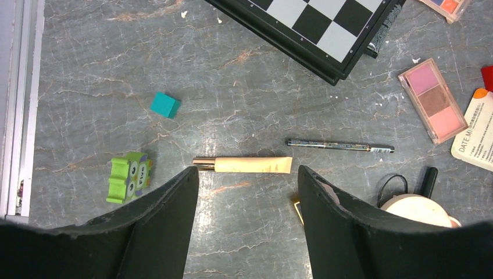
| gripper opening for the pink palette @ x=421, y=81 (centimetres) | 4.9 |
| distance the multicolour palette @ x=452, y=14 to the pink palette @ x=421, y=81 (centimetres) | 9.8 |
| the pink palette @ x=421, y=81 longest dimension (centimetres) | 10.4 |
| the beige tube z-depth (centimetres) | 31.8 |
